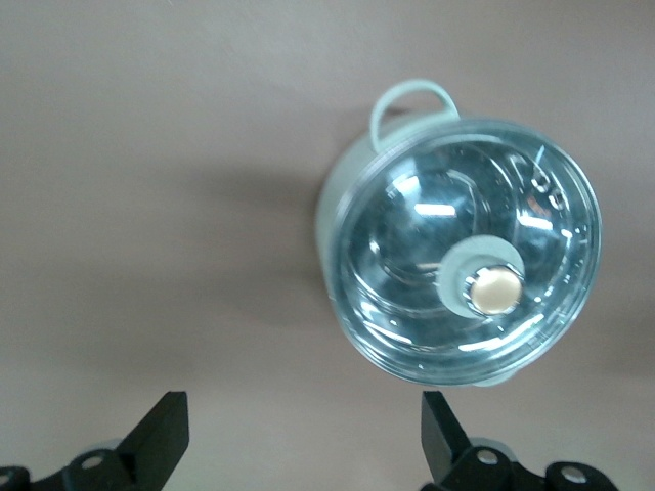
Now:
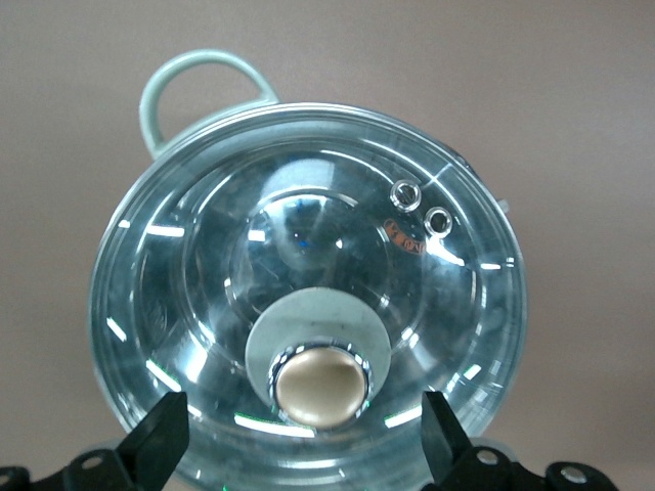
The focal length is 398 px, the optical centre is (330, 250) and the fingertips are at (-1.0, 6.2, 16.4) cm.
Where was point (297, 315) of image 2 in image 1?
[475, 251]
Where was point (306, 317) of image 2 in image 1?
[480, 252]
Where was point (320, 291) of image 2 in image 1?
[487, 236]
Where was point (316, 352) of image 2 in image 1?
[495, 269]
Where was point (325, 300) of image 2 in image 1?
[490, 241]
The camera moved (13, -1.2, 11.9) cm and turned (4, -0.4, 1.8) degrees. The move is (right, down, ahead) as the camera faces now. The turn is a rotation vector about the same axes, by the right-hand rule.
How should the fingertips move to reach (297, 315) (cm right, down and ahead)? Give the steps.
Match in image 1: (475, 251)
Lens distortion: small
With the camera's turn undone = (475, 251) rotated by (-4, 0.4, -1.8) degrees = (479, 274)
Shift in x = 479 − 297 = 182 px
Pixels from centre = 479 − 330 = 149 px
Depth = (focal length × move right − pixels from centre × move ahead) / shift = (398 × 13 − 149 × 11.9) / 182 = (5174 − 1773.1) / 182 = 3400.9 / 182 = 18.7 cm
Right of the camera = (x − centre x) × depth / focal length = (297 − 330) × 18.7 / 398 = -1.6 cm
Down from the camera = (y − centre y) × depth / focal length = (315 − 250) × 18.7 / 398 = 3.1 cm
Offset = (right, down, depth) − fingertips = (-1.6, 3.1, 18.7) − (-1.0, 6.2, 16.4) = (-0.6, -3.1, 2.3) cm
Would the fingertips close on that exact spot? no
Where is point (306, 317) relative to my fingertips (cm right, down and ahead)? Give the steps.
Match in image 1: (480, 252)
Lens distortion: small
With the camera's turn undone = (480, 252) rotated by (-4, 0.4, -1.8) degrees = (484, 275)
Shift in x = 484 − 306 = 178 px
Pixels from centre = 484 − 330 = 154 px
Depth = (focal length × move right − pixels from centre × move ahead) / shift = (398 × 13 − 154 × 11.9) / 178 = (5174 − 1832.6) / 178 = 3341.4 / 178 = 18.8 cm
Right of the camera = (x − centre x) × depth / focal length = (306 − 330) × 18.8 / 398 = -1.1 cm
Down from the camera = (y − centre y) × depth / focal length = (317 − 250) × 18.8 / 398 = 3.2 cm
Offset = (right, down, depth) − fingertips = (-1.1, 3.2, 18.8) − (-1.0, 6.2, 16.4) = (-0.1, -3.0, 2.4) cm
Would the fingertips close on that exact spot? no
